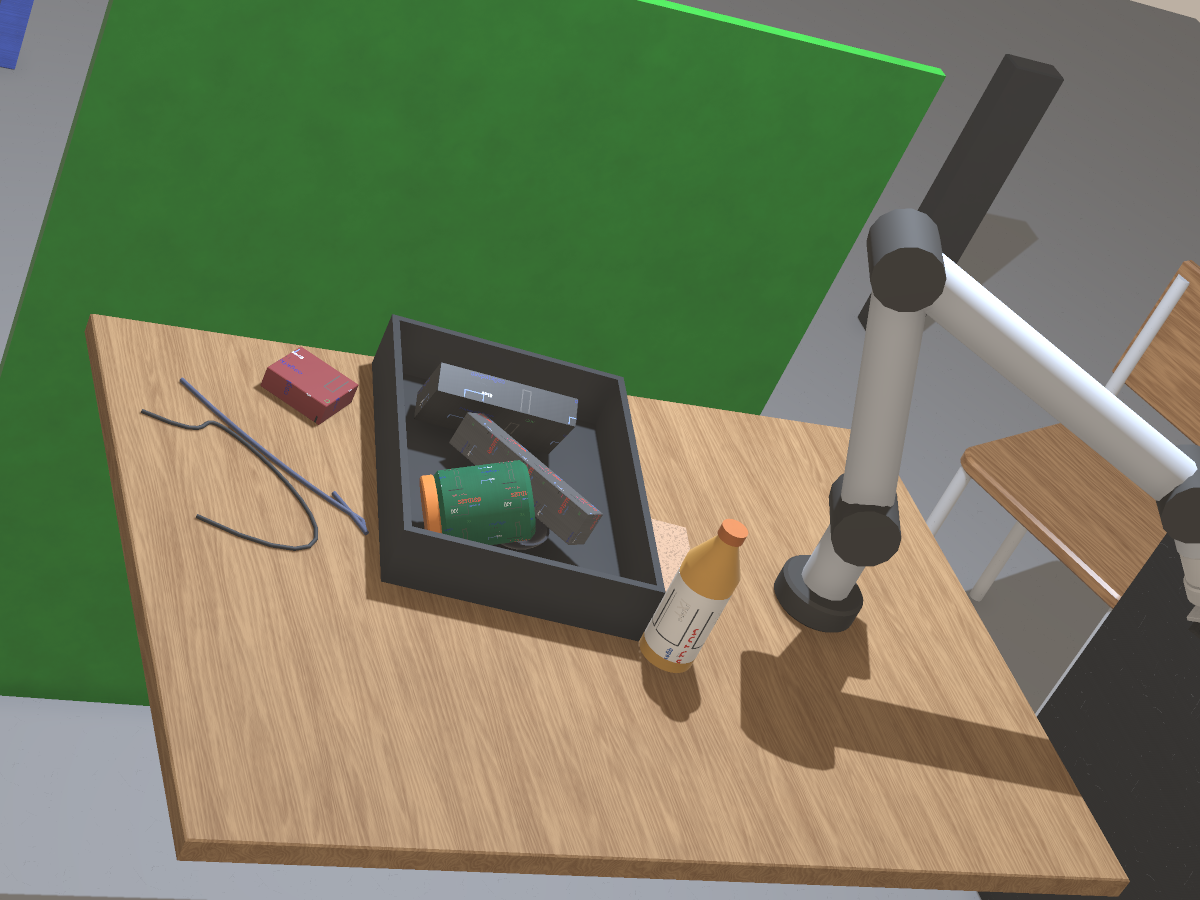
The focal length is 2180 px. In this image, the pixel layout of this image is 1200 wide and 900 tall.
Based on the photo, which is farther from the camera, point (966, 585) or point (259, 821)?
point (966, 585)

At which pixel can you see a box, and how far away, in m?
(500, 403), 2.515 m

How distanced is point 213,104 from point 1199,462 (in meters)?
1.247

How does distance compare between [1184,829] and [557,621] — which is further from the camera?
[1184,829]

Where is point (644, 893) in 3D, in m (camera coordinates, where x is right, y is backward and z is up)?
(0.070, -3.415, -0.696)

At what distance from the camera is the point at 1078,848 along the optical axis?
2425 millimetres

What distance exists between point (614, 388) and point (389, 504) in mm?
419

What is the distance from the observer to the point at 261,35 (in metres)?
2.613

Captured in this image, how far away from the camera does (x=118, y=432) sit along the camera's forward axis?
7.655 feet

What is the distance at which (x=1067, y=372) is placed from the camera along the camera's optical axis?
2379 mm

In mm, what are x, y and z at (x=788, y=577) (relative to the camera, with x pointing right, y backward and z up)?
(221, -2555, -150)

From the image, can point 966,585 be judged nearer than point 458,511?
No

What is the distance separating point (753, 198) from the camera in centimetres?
298.9

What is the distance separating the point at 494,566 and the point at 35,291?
2.688 ft

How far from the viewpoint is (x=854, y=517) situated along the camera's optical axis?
2466 millimetres

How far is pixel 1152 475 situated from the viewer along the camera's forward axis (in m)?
2.441

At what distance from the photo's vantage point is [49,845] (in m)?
3.028

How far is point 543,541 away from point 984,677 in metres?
0.581
